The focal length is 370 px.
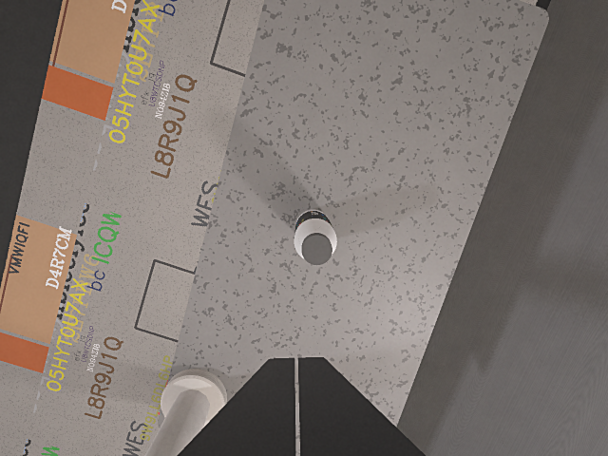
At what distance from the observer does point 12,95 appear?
3.807ft

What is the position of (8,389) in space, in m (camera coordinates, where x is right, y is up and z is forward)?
(-0.426, -0.233, 0.534)

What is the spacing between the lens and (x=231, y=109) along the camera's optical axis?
1.538 feet

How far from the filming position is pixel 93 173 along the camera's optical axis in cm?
48.2

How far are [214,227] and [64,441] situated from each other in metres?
0.398

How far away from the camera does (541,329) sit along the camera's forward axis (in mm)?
732

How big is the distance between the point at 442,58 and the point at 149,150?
0.387 m

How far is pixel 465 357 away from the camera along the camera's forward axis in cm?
94.4

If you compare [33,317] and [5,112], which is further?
[5,112]

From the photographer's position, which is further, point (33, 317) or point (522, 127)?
point (522, 127)

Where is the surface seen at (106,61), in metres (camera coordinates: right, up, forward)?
(-0.244, 0.206, 0.458)

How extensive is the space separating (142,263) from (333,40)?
15.00 inches

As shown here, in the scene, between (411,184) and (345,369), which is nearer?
(411,184)

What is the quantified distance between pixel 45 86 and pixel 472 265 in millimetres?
1037

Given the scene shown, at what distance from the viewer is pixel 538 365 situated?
0.709 meters

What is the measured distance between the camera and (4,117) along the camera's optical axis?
1.172 m

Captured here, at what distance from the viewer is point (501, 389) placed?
2.568 ft
